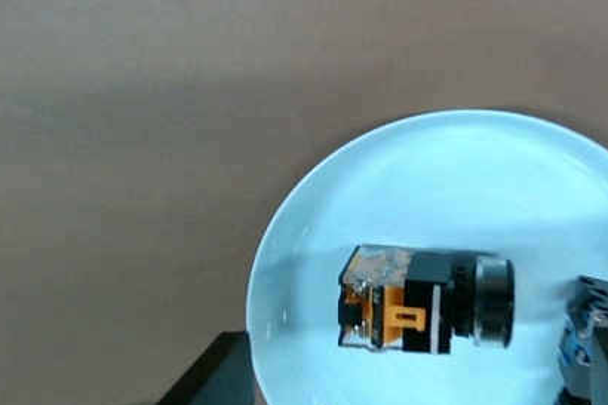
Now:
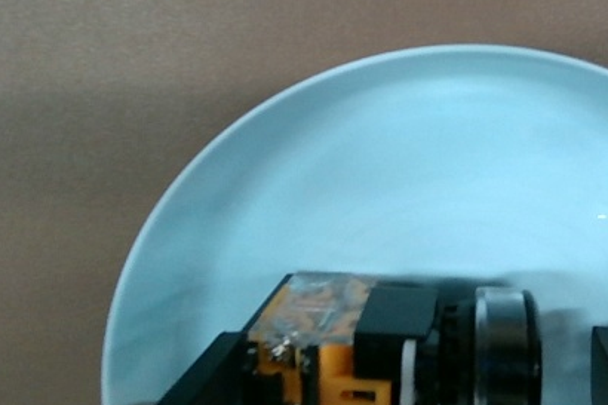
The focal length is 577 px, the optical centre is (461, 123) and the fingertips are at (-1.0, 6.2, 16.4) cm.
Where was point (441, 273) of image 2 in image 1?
[455, 247]
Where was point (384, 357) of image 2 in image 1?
[422, 294]
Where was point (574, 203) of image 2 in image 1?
[540, 203]
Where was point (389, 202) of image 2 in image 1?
[422, 201]
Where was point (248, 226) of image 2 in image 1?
[332, 215]
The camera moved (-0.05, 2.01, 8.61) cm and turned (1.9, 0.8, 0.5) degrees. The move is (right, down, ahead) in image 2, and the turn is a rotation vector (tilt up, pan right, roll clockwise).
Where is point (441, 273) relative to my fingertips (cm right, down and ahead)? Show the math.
Match in image 1: (455, 247)
Lens distortion: small
Corrected for the turn = (455, 247) rotated by (-1.9, -0.8, -0.5) degrees = (448, 267)
Disparity in x = 448 − 441 = 7 px, too small to triangulate
Depth by eye ≈ 15.6 cm
Right of the camera = (x − centre x) × depth / focal length = (441 − 461) × 15.6 / 577 = -0.5 cm
Down from the camera = (y − centre y) × depth / focal length = (273 − 123) × 15.6 / 577 = 4.1 cm
Offset = (right, down, depth) − fingertips = (-0.5, 4.1, 15.6) − (-1.0, 6.2, 16.4) = (0.5, -2.1, -0.8) cm
Between the fingers? no
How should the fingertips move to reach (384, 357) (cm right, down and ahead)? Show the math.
Match in image 1: (422, 294)
Lens distortion: small
Corrected for the turn = (422, 294) rotated by (-1.9, -0.8, -0.5) degrees = (415, 316)
Disparity in y = 316 − 357 = -41 px
Pixels from centre = 316 − 123 = 193 px
Depth = (focal length × move down − pixels from centre × move ahead) / disparity = (577 × 2.01 − 193 × 8.61) / (-41) = (1159.77 − 1661.73) / (-41) = -501.96 / (-41) = 12.2 cm
Right of the camera = (x − centre x) × depth / focal length = (384 − 461) × 12.2 / 577 = -1.6 cm
Down from the camera = (y − centre y) × depth / focal length = (357 − 123) × 12.2 / 577 = 4.9 cm
Offset = (right, down, depth) − fingertips = (-1.6, 4.9, 12.2) − (-1.0, 6.2, 16.4) = (-0.6, -1.3, -4.2) cm
Between the fingers? maybe
